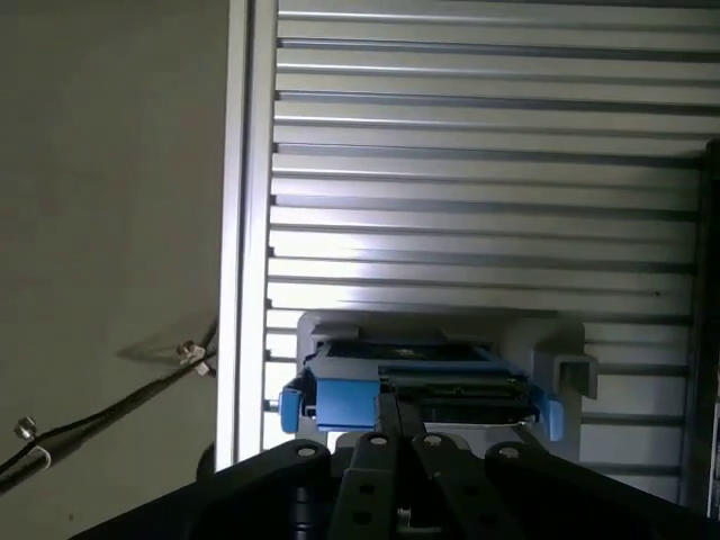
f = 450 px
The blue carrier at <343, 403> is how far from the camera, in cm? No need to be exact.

18 cm

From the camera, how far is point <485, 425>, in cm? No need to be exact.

19 cm

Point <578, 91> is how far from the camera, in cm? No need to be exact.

34 cm

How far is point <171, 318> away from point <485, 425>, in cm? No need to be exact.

112 cm

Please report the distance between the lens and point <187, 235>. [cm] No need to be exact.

116 cm

